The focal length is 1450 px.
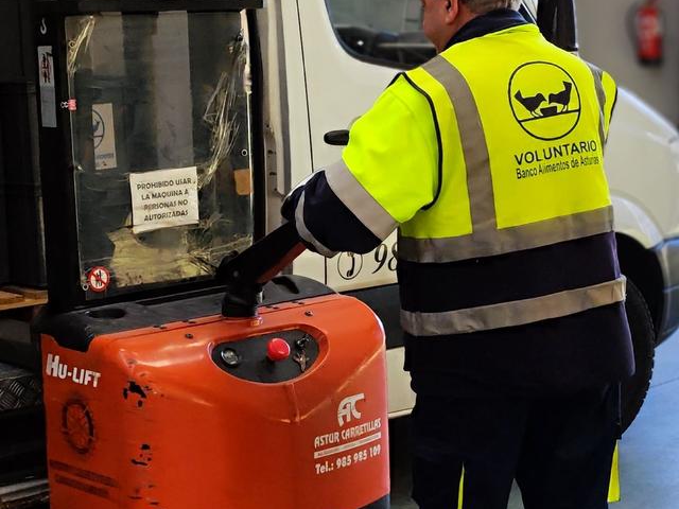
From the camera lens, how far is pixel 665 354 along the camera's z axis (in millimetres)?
7129

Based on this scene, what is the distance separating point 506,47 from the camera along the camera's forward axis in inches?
122

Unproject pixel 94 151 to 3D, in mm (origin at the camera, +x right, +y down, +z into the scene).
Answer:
(-601, -254, 3519)

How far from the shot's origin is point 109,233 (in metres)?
3.59

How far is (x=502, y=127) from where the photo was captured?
302 centimetres

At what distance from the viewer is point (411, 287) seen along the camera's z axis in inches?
126

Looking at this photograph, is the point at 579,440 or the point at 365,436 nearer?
the point at 579,440

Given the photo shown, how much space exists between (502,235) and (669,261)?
247 cm

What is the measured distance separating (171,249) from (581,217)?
114 centimetres

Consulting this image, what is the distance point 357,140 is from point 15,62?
1.81m

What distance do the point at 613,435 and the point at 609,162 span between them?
2096 mm

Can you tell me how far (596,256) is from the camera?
122 inches

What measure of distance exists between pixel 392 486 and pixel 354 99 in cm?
152

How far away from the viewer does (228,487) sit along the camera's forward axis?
3393 mm

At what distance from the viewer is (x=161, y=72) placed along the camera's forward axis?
143 inches

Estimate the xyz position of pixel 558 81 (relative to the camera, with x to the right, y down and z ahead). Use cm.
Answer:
(46, -37, 311)

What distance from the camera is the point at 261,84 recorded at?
4.11 m

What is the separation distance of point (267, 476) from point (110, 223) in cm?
74

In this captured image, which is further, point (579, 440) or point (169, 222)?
point (169, 222)

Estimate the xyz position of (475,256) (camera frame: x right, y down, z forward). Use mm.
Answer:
(282, 4, 3051)
